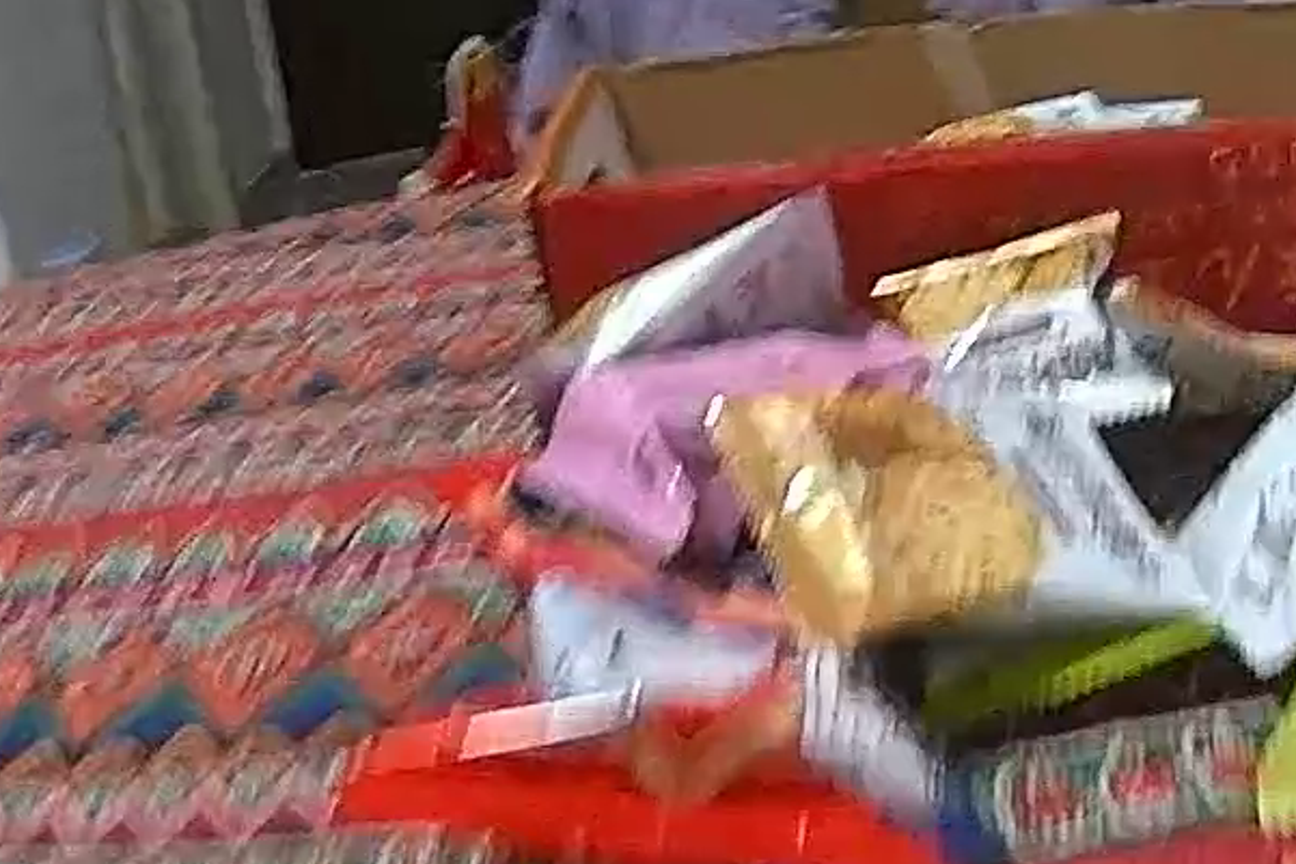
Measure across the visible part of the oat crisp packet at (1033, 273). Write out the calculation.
Physical size ≈ 5.7 cm
Endpoints: (889, 316), (1113, 251)
Size in pixels = √((1113 − 889)² + (316 − 251)²) = 233 px
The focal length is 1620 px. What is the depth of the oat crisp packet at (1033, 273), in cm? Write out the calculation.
Depth = focal length × physical size ÷ size in pixels = 1620 × 5.7 ÷ 233 = 39.6 cm
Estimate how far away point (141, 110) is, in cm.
357.2
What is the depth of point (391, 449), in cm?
45.9
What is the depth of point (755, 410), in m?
0.30
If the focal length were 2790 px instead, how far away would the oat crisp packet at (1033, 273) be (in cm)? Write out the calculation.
Depth = focal length × physical size ÷ size in pixels = 2790 × 5.7 ÷ 233 = 68.3 cm
